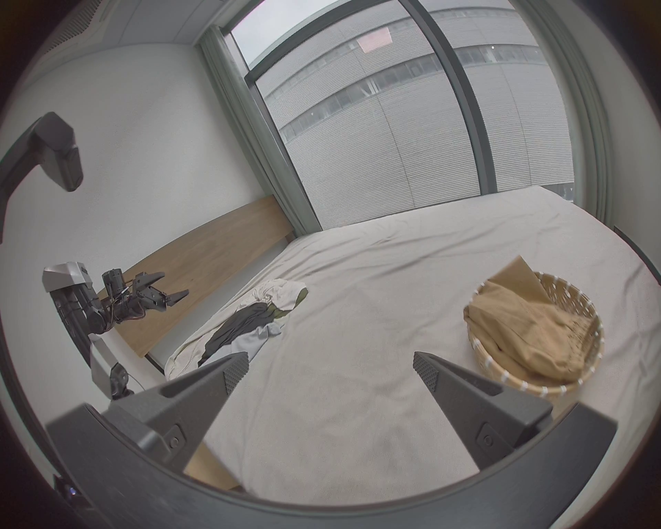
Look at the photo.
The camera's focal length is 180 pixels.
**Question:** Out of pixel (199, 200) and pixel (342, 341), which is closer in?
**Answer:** pixel (342, 341)

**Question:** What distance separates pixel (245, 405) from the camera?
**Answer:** 36 centimeters

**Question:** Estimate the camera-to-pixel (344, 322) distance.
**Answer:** 50 centimeters

